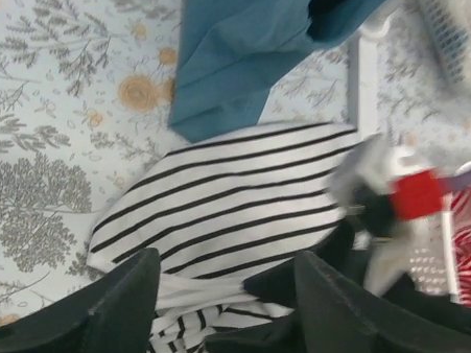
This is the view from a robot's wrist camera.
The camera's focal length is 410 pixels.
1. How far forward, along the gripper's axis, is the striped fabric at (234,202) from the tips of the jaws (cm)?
17cm.
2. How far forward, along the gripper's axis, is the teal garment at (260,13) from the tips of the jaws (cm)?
26cm.
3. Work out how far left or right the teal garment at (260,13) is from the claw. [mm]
Right: 25mm.
